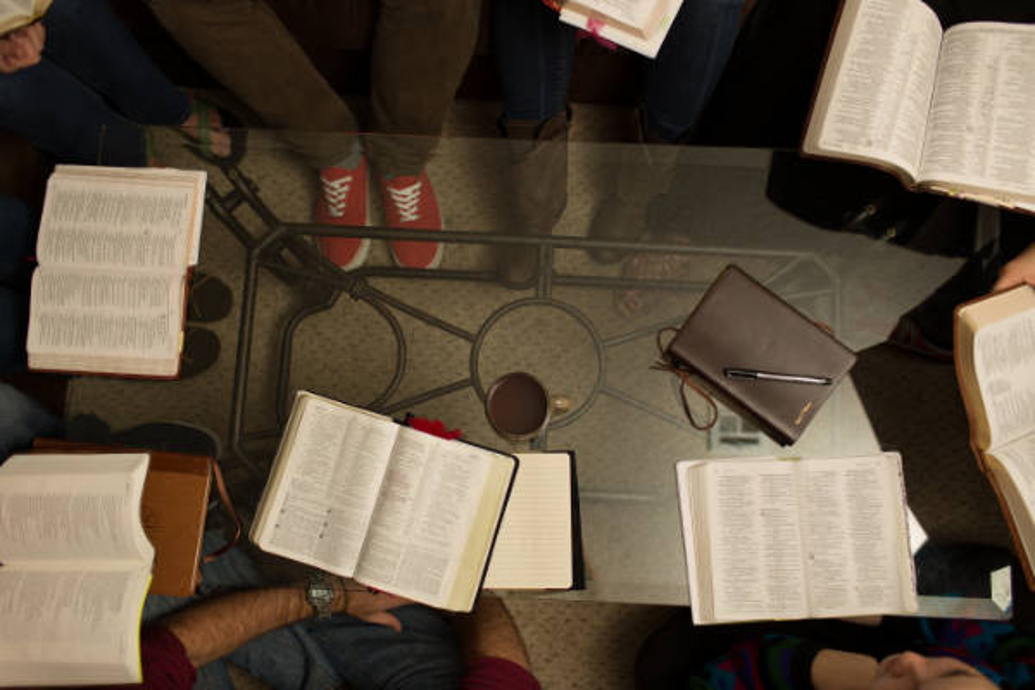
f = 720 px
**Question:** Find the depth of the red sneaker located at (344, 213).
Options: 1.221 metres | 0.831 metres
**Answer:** 1.221 metres

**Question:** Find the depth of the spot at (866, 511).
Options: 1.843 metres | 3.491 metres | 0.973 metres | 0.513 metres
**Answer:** 0.973 metres

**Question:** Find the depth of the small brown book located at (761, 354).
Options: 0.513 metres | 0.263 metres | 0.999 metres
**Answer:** 0.999 metres

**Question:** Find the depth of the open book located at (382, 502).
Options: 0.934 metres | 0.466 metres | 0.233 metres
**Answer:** 0.934 metres

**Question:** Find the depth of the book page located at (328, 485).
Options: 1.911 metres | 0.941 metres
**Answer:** 0.941 metres

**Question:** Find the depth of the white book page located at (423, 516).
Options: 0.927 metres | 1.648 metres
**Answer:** 0.927 metres

